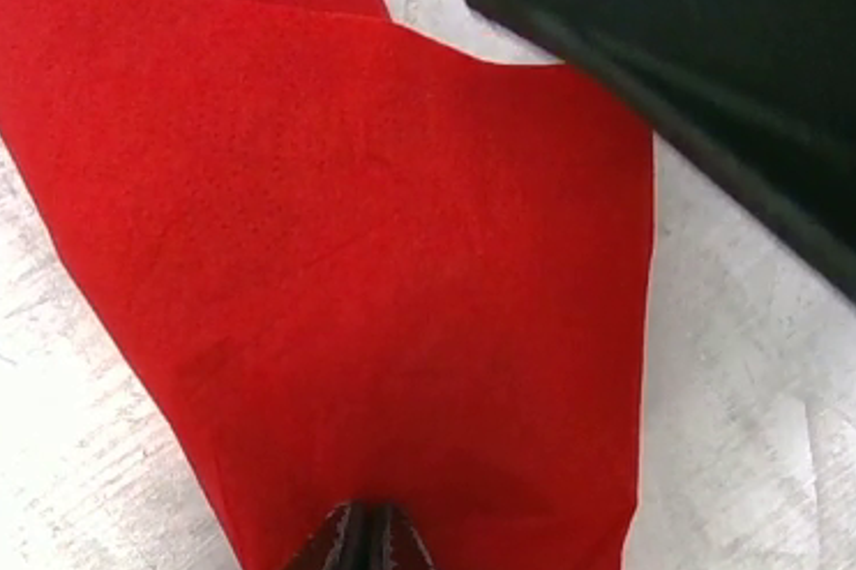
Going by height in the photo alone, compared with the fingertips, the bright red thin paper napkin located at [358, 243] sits higher.
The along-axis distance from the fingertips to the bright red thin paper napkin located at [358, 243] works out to 38 mm.
